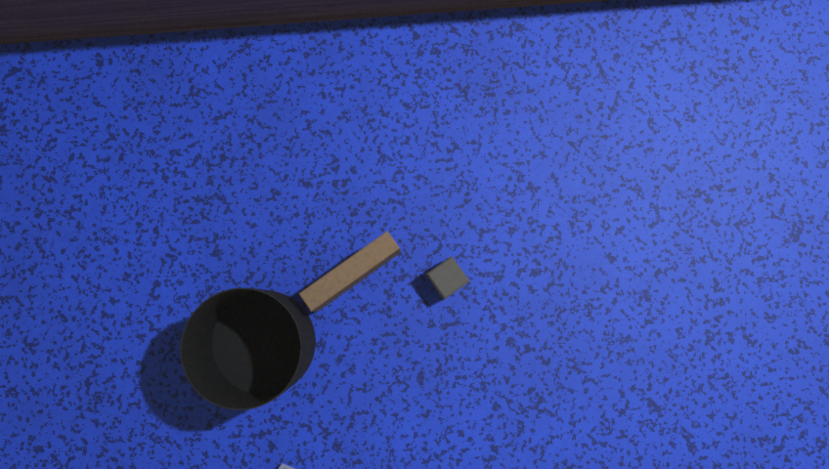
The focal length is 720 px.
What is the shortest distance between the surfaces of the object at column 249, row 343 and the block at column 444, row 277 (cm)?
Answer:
10
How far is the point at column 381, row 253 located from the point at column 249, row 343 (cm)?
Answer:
14
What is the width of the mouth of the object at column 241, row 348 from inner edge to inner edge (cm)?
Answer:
9
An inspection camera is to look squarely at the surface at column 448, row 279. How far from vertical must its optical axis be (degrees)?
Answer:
0
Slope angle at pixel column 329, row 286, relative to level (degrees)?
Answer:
0
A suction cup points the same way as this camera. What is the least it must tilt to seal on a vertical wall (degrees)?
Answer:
85
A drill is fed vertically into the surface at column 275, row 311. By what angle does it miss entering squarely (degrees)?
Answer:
0
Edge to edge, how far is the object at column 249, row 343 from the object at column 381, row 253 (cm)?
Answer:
1
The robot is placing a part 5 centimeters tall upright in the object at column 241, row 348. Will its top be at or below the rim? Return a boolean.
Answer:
true
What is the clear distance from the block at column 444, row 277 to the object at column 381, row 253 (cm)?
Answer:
3
